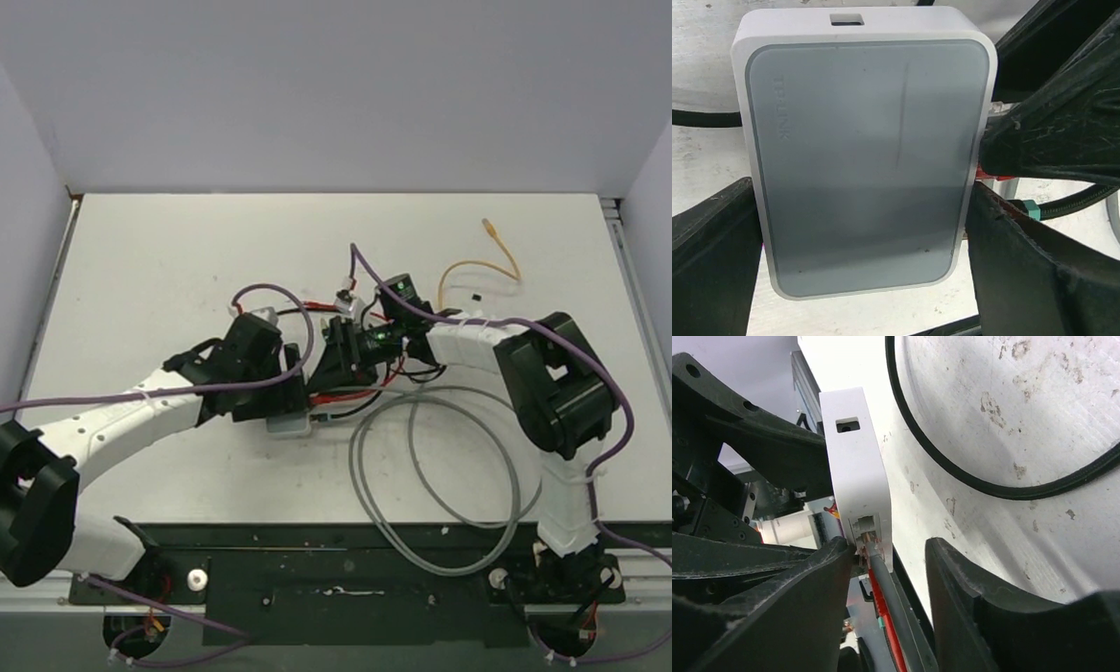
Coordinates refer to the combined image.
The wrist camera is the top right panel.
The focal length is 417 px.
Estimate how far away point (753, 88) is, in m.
0.106
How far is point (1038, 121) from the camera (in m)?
0.118
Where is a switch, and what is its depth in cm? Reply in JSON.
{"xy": [862, 164], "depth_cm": 12.4}
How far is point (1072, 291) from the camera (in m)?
0.063
